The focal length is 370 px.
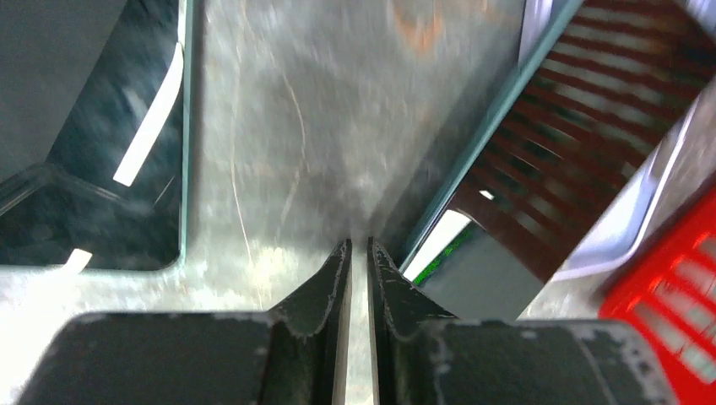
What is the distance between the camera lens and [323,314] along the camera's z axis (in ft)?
0.255

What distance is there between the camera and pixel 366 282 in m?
0.163

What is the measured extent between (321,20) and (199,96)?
45 millimetres

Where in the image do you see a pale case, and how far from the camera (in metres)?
(642, 228), 0.177 metres

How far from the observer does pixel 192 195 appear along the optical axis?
12.7cm

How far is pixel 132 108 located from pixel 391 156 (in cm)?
8.5

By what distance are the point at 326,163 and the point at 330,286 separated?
0.173 feet

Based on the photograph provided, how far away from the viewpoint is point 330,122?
127 millimetres

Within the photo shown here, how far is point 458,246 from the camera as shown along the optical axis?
15.7 cm

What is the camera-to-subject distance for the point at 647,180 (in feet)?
0.555

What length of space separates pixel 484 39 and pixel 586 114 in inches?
1.71

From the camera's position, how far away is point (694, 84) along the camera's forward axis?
114 mm

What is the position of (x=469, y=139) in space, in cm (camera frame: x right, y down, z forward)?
(4.2, -2.5, 14.3)

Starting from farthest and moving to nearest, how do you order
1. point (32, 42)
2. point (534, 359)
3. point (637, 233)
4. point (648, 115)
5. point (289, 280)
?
point (637, 233), point (289, 280), point (648, 115), point (32, 42), point (534, 359)

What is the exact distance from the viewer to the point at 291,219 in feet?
0.461

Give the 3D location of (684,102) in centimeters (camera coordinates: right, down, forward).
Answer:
(10.1, -3.2, 11.4)

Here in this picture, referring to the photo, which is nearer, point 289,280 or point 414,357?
point 414,357

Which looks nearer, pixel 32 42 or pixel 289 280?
pixel 32 42
